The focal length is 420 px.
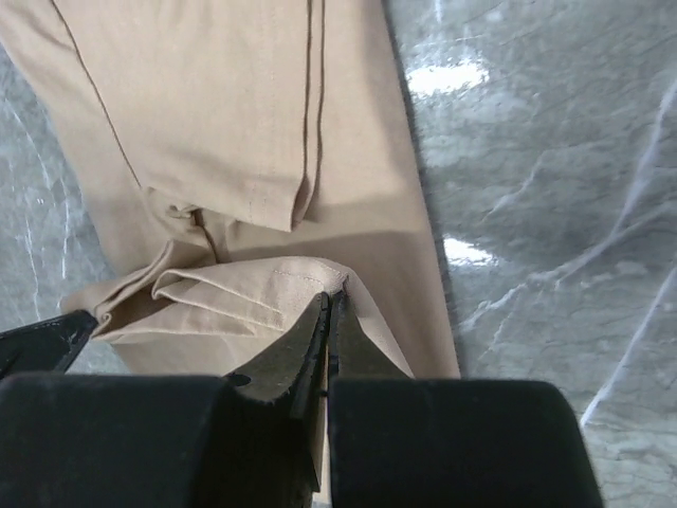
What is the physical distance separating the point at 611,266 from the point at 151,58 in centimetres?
22.3

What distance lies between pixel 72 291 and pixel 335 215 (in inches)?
11.00

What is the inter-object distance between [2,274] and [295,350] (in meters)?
0.449

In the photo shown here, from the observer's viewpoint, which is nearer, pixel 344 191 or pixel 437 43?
pixel 437 43

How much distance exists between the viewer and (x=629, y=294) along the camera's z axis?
151mm

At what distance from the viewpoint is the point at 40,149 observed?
0.954 ft

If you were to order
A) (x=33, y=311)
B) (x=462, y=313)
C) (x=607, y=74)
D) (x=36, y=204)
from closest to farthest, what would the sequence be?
(x=607, y=74)
(x=462, y=313)
(x=36, y=204)
(x=33, y=311)

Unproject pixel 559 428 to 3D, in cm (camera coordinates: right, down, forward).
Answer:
(1.6, 1.3, 3.1)

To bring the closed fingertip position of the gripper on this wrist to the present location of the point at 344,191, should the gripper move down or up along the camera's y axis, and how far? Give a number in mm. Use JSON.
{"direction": "up", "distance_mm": 45}

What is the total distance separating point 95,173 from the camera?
25.3 cm

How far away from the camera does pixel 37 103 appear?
27.3 centimetres

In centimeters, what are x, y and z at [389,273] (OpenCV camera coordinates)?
(2.0, 1.0, 19.0)

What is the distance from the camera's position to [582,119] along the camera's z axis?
13.8cm

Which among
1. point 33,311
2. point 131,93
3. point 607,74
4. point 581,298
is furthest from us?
point 33,311

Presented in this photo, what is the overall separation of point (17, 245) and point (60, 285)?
2.28 inches

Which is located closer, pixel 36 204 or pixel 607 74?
pixel 607 74

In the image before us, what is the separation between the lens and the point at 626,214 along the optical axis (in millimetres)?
142

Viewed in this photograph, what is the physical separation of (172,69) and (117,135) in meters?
0.058

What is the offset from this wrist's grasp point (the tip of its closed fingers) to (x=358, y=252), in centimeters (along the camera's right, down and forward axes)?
(1.1, -1.8, 4.5)

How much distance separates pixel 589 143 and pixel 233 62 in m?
0.148

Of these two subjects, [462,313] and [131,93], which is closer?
[462,313]

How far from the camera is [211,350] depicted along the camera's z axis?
27.5 cm

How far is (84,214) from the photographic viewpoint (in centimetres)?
29.5

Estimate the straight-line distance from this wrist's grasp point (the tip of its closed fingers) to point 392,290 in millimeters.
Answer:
52

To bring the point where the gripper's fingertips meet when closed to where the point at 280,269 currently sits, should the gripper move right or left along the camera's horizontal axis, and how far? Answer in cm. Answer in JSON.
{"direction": "left", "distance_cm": 2.3}

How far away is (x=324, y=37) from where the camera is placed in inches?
6.34

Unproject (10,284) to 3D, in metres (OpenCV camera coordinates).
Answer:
(-0.330, 0.032, 0.402)
